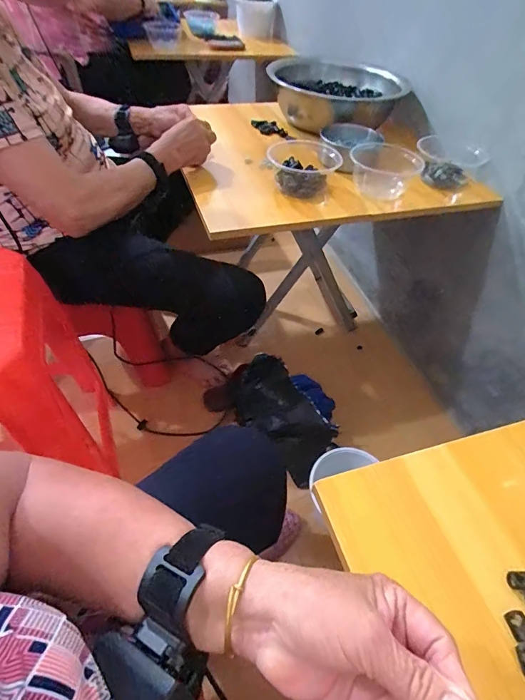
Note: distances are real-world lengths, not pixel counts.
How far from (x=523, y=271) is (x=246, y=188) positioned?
599mm

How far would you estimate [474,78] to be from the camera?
0.833m

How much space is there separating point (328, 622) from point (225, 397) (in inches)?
32.99

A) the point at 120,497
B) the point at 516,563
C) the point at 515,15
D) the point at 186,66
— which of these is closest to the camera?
the point at 120,497

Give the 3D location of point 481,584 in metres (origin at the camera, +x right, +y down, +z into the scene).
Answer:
(0.180, 0.193, 0.327)

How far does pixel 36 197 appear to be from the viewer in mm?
637

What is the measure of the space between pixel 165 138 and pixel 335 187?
1.108 feet

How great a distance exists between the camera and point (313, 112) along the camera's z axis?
1035 millimetres

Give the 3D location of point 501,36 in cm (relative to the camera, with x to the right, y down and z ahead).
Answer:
(46.5, -61.1, 77.7)

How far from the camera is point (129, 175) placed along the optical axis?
2.257ft

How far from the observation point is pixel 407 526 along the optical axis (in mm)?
362

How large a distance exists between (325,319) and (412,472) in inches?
37.29

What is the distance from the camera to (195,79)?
75.44 inches

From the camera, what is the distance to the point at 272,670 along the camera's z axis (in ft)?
0.689

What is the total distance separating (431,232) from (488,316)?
0.450m

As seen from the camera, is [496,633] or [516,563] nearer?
[496,633]

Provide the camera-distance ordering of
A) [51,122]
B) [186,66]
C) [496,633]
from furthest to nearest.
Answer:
[186,66], [51,122], [496,633]

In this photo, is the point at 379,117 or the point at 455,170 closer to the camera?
the point at 455,170

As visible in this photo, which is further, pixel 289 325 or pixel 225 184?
pixel 289 325

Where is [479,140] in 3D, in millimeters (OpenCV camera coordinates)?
(450, -436, 826)

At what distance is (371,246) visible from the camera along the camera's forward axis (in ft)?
4.922

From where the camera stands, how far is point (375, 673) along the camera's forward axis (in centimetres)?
18.7

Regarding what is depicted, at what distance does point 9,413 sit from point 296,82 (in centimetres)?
102.4
